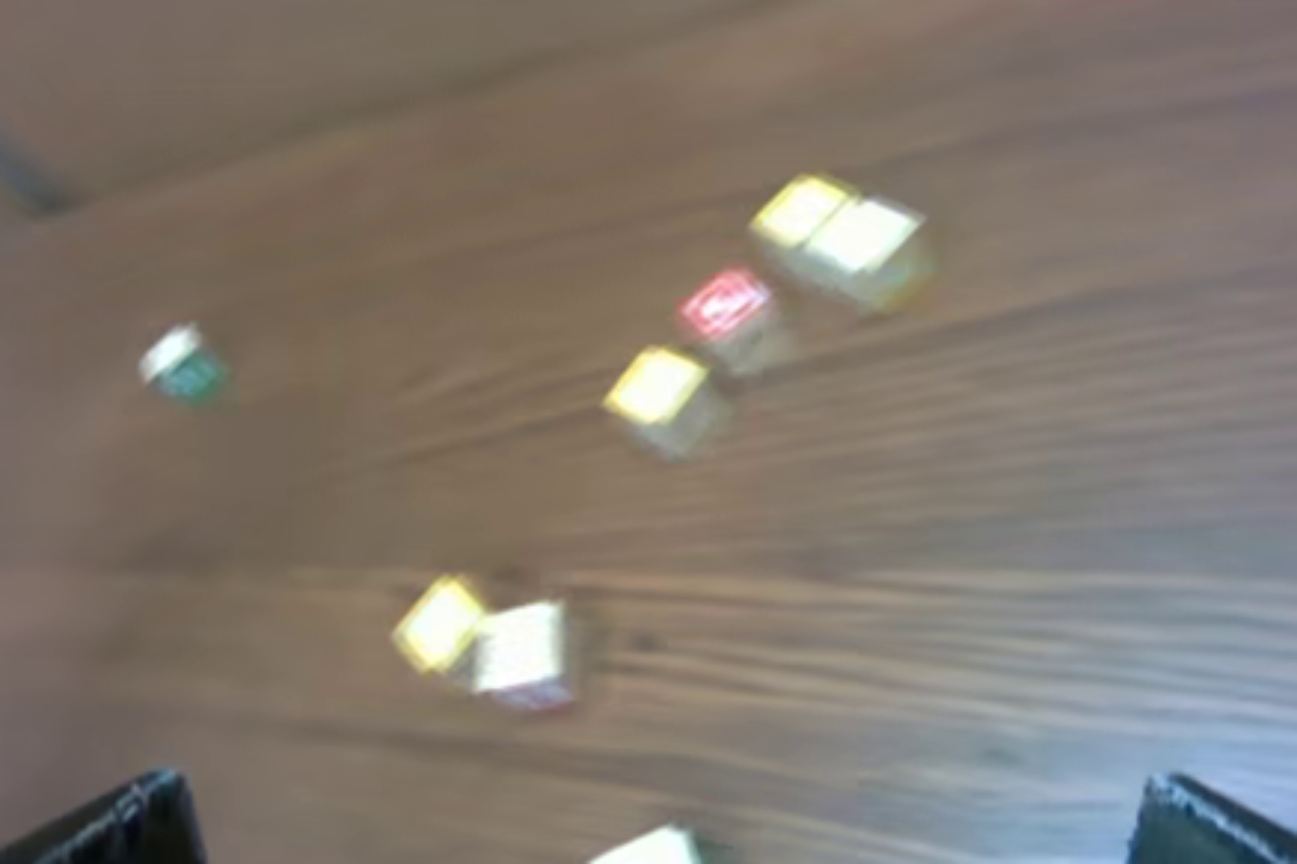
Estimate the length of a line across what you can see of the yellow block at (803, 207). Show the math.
Actual size: about 3.5 cm
Opposite edges: (770, 241), (829, 182)
Size in the image = sqrt((829 - 770)^2 + (241 - 182)^2) = 83 px
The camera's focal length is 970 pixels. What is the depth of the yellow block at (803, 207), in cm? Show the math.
Depth = focal length * actual size / size in the image = 970 * 3.5 / 83 = 40.9 cm
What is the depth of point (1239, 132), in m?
0.369
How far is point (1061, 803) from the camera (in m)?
0.283
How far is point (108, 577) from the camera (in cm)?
55.6
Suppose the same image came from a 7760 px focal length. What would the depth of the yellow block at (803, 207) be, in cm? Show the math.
Depth = focal length * actual size / size in the image = 7760 * 3.5 / 83 = 327.2 cm
